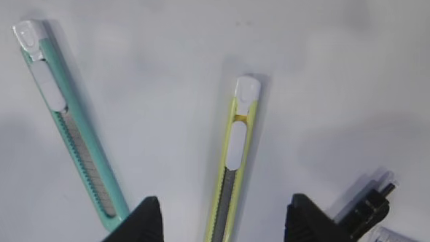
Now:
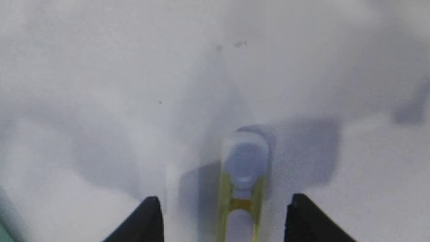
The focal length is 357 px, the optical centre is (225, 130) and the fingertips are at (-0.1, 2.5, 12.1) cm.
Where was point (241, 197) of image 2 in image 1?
[241, 114]
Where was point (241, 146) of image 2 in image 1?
[244, 81]
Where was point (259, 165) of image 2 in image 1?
[254, 95]
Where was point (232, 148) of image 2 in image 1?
[238, 82]
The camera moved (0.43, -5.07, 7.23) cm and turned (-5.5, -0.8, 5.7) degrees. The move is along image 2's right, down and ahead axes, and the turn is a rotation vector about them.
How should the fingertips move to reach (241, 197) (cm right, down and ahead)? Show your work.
Match in image 1: (241, 114)
Lens distortion: small
Without the rotation = (241, 114) rotated by (5.5, 0.8, -5.7) degrees = (243, 78)
Parallax in y = 78 − 197 = -119 px
Pixels from centre = 78 − 130 = -52 px
Depth = (focal length × move down − pixels from centre × move ahead) ÷ parallax = (357 × (-5.07) − (-52) × 7.23) ÷ (-119) = (-1809.99 − (-375.96)) ÷ (-119) = -1434.03 ÷ (-119) = 12.1 cm
Right of the camera = (x − centre x) × depth ÷ focal length = (241 − 225) × 12.1 ÷ 357 = 0.5 cm
Down from the camera = (y − centre y) × depth ÷ focal length = (197 − 130) × 12.1 ÷ 357 = 2.3 cm
From the fingertips = (right, down, depth) − fingertips = (0.5, 2.3, 12.1) − (-0.1, 2.5, 12.1) = (0.6, -0.2, 0.0) cm
Would closing now pinch that exact spot? yes
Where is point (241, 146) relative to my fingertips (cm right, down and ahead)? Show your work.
Match in image 1: (244, 81)
Lens distortion: small
Without the rotation = (244, 81) rotated by (5.5, 0.8, -5.7) degrees = (243, 44)
Parallax in y = 44 − 146 = -102 px
Pixels from centre = 44 − 130 = -86 px
Depth = (focal length × move down − pixels from centre × move ahead) ÷ parallax = (357 × (-5.07) − (-86) × 7.23) ÷ (-102) = (-1809.99 − (-621.78)) ÷ (-102) = -1188.21 ÷ (-102) = 11.6 cm
Right of the camera = (x − centre x) × depth ÷ focal length = (241 − 225) × 11.6 ÷ 357 = 0.5 cm
Down from the camera = (y − centre y) × depth ÷ focal length = (146 − 130) × 11.6 ÷ 357 = 0.5 cm
From the fingertips = (right, down, depth) − fingertips = (0.5, 0.5, 11.6) − (-0.1, 2.5, 12.1) = (0.6, -2.0, -0.5) cm
Would closing now pinch that exact spot? no
